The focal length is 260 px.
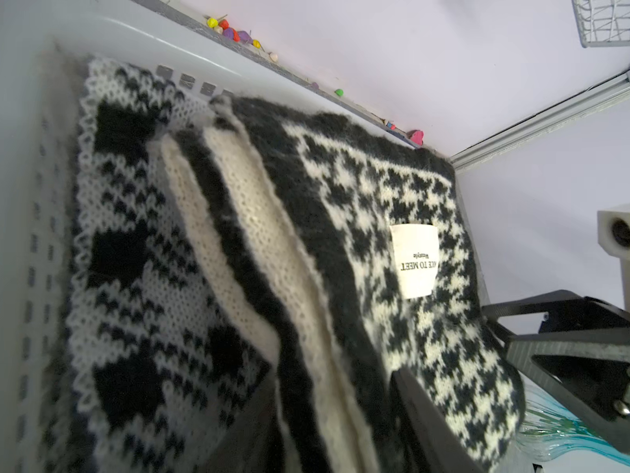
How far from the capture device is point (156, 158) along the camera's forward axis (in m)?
0.115

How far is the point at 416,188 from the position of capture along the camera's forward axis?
0.179 metres

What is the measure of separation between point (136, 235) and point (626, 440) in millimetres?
270

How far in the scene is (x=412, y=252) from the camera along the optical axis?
16.2 centimetres

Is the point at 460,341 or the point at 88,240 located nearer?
the point at 88,240

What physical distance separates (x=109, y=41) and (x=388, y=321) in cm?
15.4

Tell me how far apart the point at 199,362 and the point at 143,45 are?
127 mm

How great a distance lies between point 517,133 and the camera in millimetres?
598

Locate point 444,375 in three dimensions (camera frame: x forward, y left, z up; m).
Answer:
(0.157, -0.079, -0.079)

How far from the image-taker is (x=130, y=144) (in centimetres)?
10.9

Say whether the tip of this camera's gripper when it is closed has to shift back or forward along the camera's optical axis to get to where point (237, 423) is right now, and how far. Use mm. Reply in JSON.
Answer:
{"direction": "back", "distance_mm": 24}

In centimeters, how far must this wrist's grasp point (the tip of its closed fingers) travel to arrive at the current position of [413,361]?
5.6

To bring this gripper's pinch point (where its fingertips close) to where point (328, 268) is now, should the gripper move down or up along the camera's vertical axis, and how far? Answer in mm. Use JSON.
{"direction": "up", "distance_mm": 40}

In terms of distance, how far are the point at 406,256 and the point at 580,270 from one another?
24.98 inches

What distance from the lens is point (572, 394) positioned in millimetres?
149

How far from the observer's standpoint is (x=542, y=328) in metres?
0.199

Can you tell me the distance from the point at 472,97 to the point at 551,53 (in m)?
0.124

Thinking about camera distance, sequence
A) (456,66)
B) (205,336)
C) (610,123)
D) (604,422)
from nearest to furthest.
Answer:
(205,336) → (604,422) → (456,66) → (610,123)

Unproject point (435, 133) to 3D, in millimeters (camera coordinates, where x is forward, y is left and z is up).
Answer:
(586, -279, 221)

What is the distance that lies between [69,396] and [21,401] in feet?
0.036

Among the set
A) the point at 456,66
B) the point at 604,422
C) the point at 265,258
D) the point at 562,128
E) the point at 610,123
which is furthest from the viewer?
the point at 562,128

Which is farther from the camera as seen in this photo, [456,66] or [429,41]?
[456,66]

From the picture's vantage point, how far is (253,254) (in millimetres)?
85

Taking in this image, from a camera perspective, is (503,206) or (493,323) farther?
(503,206)

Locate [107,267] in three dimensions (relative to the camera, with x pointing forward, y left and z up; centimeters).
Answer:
(10.1, 7.4, -1.0)

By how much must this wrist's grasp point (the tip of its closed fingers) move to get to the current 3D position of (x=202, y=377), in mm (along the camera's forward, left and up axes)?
(12, 50, -2)

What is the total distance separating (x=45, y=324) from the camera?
0.089 metres
